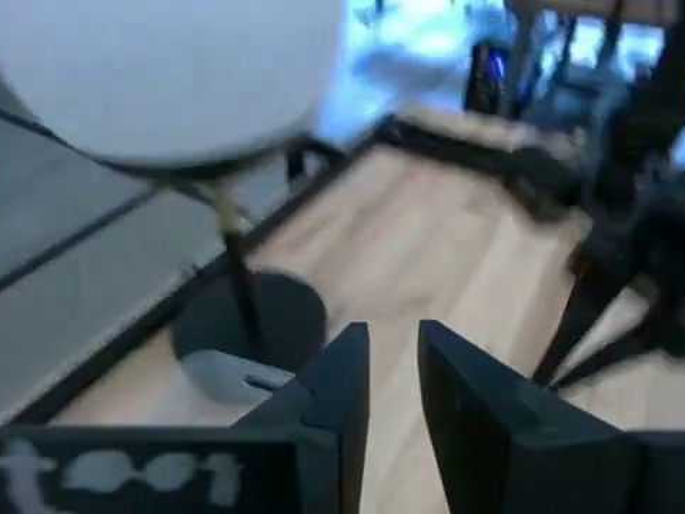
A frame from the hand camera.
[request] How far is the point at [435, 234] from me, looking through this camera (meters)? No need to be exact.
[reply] About 0.59 m.
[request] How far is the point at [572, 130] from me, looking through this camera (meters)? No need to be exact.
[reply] About 0.80 m.
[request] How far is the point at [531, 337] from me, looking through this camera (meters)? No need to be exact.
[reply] About 0.47 m.
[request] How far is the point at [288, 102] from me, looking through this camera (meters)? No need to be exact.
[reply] About 0.25 m.
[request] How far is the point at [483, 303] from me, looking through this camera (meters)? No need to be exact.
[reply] About 0.50 m.
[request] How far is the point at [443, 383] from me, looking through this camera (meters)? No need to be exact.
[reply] About 0.08 m.
